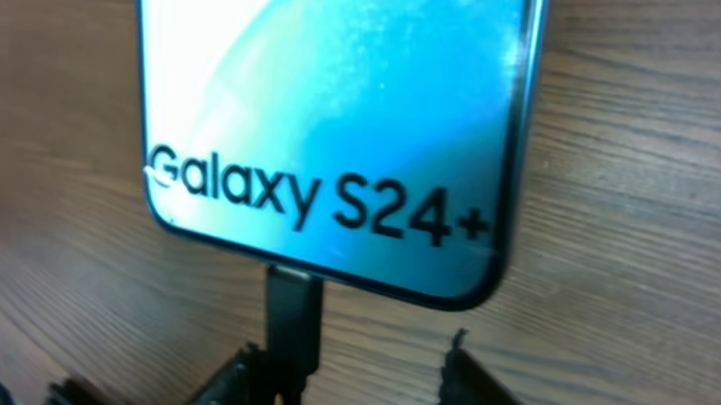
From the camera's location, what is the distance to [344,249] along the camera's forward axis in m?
0.072

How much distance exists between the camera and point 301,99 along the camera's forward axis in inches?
2.80

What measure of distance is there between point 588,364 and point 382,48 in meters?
0.234

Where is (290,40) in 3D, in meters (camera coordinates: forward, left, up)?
(0.070, 0.011, 0.025)

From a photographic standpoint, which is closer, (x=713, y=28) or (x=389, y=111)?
(x=389, y=111)

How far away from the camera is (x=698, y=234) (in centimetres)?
21.6

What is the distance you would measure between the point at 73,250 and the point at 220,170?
0.451m

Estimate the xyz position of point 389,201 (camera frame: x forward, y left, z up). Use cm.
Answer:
(6.7, -0.4, 0.0)

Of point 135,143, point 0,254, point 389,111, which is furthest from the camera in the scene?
point 0,254

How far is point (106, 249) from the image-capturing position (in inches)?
16.57

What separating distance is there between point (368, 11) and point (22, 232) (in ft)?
1.873

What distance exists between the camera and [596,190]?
0.237m

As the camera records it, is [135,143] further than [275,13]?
Yes

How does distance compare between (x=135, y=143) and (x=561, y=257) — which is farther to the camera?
(x=135, y=143)

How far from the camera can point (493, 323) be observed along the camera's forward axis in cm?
25.7

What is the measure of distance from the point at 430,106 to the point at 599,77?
0.221 m

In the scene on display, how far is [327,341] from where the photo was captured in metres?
0.307

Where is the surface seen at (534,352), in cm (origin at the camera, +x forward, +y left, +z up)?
(24.6, -9.7, -8.3)

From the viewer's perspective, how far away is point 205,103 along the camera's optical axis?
8.0 centimetres

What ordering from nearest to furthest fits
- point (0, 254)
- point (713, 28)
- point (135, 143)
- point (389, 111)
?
point (389, 111) < point (713, 28) < point (135, 143) < point (0, 254)

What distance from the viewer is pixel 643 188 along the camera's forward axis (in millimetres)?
228

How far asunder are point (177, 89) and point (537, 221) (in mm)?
217

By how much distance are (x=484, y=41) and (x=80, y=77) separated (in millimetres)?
513
